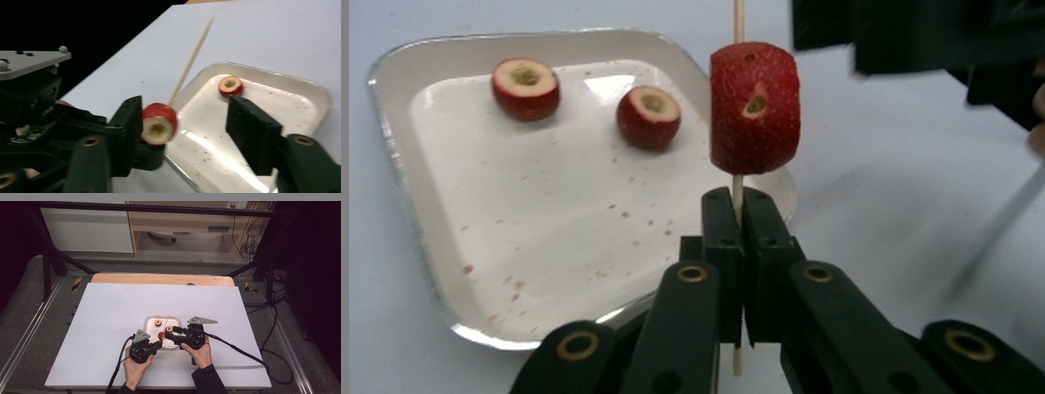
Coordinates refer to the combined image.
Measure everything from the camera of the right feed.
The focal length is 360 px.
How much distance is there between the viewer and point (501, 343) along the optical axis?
100mm

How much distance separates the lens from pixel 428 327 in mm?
112

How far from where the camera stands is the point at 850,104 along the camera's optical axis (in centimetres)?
28.1

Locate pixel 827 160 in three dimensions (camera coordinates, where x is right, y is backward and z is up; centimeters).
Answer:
(8.4, -22.8, 2.4)

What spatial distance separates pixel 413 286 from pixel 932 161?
0.32m

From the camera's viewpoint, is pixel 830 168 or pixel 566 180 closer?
pixel 566 180

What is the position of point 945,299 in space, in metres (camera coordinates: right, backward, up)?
(0.132, -0.188, -0.054)

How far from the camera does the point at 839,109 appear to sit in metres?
0.27

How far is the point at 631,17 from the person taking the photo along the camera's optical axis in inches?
10.14

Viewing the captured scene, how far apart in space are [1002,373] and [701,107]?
0.597 ft

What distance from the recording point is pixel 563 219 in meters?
0.14

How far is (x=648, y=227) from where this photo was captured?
0.509ft

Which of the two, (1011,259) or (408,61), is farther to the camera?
(1011,259)

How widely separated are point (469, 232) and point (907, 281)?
0.21 m

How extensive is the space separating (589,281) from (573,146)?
0.221 feet

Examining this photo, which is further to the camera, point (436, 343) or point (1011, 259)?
point (1011, 259)

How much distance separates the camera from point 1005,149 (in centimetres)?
31.6
